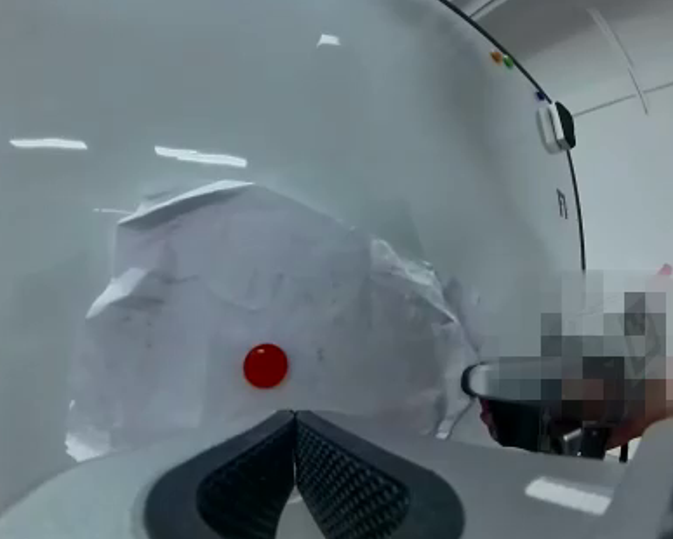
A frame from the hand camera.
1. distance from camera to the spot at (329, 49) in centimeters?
22.5
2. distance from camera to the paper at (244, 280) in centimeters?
16.5
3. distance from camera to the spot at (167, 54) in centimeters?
15.3
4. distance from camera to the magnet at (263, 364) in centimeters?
16.7
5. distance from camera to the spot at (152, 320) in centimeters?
13.5
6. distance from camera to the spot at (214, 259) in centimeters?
15.5
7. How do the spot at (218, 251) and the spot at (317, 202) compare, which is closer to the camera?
spot at (218, 251)
